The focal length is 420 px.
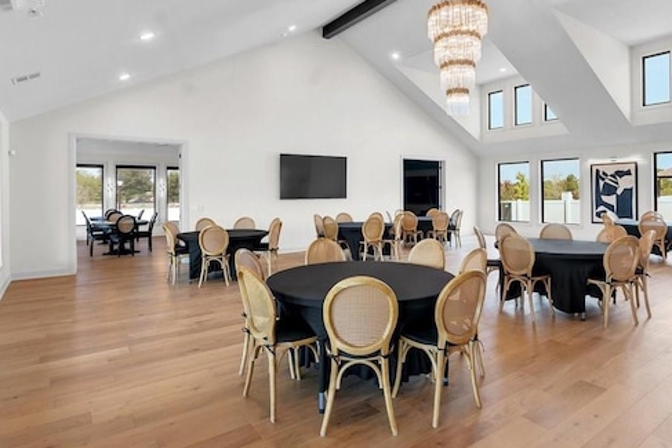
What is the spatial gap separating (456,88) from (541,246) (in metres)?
2.49

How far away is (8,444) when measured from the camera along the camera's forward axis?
2.50m

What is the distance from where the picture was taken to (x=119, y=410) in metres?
2.85

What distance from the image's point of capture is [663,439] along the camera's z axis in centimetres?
230

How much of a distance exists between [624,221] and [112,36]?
1017 centimetres

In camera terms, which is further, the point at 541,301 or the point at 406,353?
the point at 541,301

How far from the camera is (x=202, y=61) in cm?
748

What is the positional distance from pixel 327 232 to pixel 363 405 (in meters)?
5.62

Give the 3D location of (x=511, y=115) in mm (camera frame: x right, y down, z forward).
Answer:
(5140, -3188, 11840)

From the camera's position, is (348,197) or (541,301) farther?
(348,197)

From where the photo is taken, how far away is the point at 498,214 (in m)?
13.0

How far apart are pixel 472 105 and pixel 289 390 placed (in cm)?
1143

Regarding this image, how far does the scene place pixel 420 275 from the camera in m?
3.37

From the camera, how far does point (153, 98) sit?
26.8ft

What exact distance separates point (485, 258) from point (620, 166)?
30.1ft

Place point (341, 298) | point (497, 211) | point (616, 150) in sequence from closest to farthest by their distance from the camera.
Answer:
1. point (341, 298)
2. point (616, 150)
3. point (497, 211)

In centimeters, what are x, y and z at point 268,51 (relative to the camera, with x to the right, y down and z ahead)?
(-149, -388, 935)

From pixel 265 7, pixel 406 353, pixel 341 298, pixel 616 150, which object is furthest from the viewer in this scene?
pixel 616 150

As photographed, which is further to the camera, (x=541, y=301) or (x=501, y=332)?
(x=541, y=301)

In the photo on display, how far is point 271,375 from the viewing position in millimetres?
2659

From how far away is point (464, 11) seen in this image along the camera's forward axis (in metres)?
5.04

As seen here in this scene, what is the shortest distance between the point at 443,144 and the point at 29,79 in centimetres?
1011

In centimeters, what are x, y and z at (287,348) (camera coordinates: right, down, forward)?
(-30, 78, 274)
